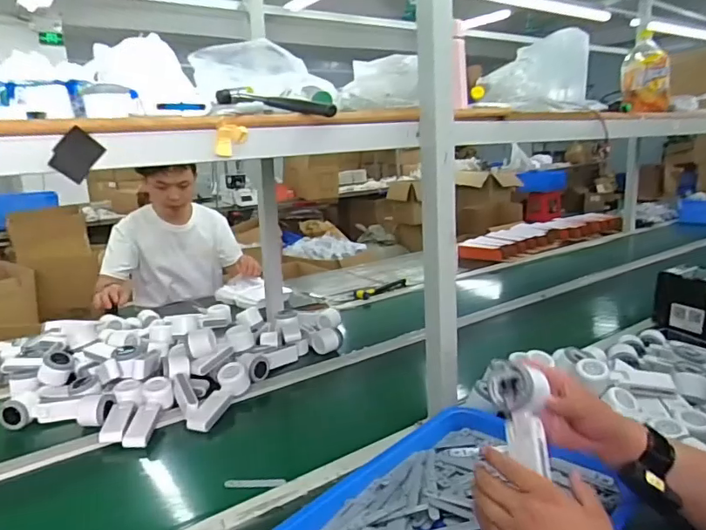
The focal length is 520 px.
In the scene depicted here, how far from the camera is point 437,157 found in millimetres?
833

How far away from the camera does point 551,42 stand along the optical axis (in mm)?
1274

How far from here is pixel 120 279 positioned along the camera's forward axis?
1.891m

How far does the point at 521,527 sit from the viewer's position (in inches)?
21.01

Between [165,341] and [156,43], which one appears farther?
[165,341]

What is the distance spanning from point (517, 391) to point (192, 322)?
0.815 m

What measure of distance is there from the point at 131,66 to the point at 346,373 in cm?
116.0

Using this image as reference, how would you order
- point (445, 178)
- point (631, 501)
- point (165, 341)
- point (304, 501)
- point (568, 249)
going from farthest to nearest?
1. point (568, 249)
2. point (165, 341)
3. point (445, 178)
4. point (304, 501)
5. point (631, 501)

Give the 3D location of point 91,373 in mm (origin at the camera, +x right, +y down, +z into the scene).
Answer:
(-562, 234, 1127)

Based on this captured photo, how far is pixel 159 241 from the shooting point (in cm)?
197.5

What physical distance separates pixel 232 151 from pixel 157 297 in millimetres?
1420

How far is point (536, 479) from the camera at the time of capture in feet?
1.776

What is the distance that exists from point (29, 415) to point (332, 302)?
92.8cm

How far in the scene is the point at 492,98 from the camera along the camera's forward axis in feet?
3.845

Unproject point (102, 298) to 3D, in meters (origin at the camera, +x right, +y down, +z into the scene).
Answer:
(-0.739, 0.099, 1.544)

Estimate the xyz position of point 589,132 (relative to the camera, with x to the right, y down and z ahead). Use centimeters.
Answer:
(51.3, -28.6, 113.6)

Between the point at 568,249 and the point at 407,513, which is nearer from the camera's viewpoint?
the point at 407,513

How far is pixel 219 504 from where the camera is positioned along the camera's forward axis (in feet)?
3.307

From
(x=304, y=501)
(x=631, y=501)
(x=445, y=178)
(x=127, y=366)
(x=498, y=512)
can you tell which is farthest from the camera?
(x=127, y=366)

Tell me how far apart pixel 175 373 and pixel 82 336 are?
30.2 cm

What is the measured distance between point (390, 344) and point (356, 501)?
54.9cm

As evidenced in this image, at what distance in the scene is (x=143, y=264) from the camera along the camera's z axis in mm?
1943

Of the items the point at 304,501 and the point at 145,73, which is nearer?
the point at 304,501
